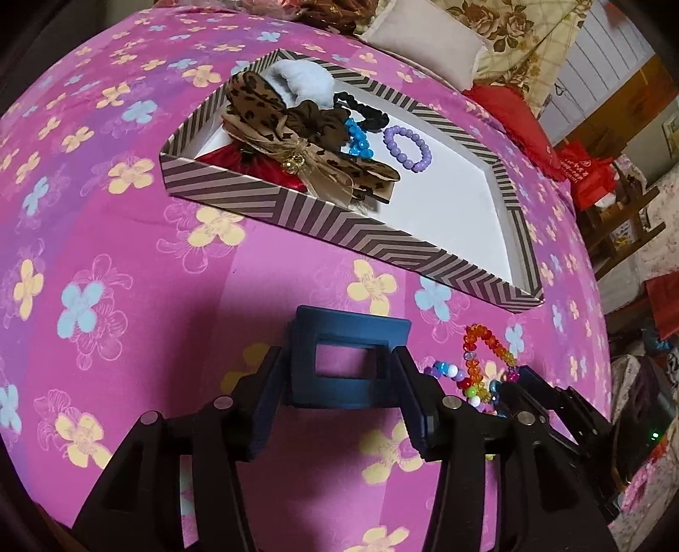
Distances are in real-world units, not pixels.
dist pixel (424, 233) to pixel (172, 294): 0.193 m
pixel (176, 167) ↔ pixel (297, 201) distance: 0.074 m
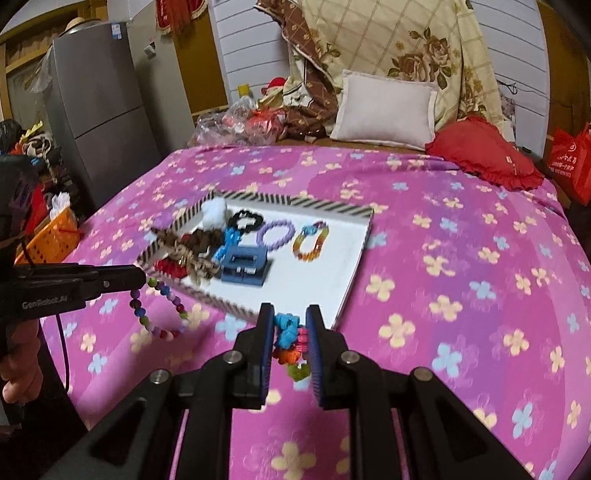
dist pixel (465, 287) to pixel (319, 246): 0.221 m
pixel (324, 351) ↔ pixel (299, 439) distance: 0.159 m
